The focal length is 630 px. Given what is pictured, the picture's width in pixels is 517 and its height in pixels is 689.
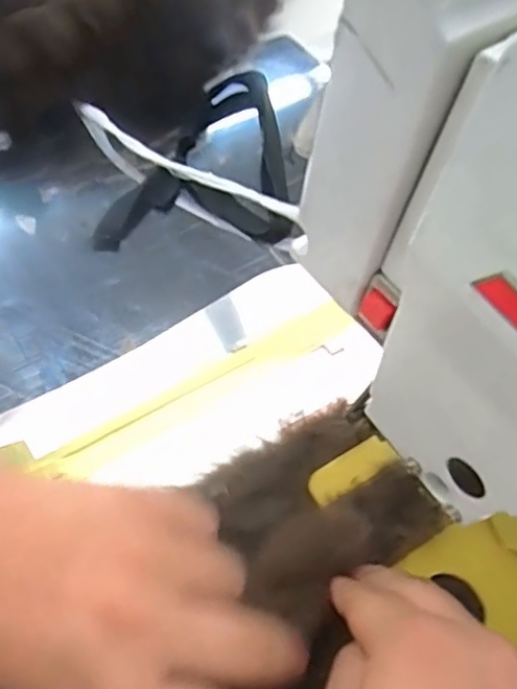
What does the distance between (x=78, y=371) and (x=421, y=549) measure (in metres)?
0.218

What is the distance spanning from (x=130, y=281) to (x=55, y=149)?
17.5 centimetres

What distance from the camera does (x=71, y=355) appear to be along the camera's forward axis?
1.252ft

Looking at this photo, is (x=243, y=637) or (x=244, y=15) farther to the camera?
(x=244, y=15)

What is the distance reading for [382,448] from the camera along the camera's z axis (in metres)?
0.354

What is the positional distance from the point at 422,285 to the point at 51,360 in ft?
0.807

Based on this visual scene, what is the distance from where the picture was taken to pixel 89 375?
373 mm

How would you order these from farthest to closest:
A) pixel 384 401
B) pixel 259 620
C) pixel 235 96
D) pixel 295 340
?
pixel 235 96 → pixel 295 340 → pixel 384 401 → pixel 259 620

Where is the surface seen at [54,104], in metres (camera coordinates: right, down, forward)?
(-0.162, -0.189, 0.495)

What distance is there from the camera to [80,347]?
38.5cm

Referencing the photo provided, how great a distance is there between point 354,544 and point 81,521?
0.144 metres

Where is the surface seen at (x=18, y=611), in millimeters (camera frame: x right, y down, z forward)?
(-84, 94, 207)

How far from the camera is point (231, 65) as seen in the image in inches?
22.24

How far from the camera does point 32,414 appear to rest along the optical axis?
1.163 feet

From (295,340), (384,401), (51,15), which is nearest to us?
(384,401)

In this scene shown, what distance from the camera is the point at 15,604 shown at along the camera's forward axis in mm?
208

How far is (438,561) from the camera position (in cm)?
32.3

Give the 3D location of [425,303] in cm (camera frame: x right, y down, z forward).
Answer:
(5.5, -1.3, 21.8)

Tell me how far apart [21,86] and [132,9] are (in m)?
0.105

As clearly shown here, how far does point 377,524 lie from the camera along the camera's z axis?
0.320 meters

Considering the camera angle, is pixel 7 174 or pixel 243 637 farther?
pixel 7 174

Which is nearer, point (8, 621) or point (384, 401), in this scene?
point (8, 621)

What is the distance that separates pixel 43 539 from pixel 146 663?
57 mm
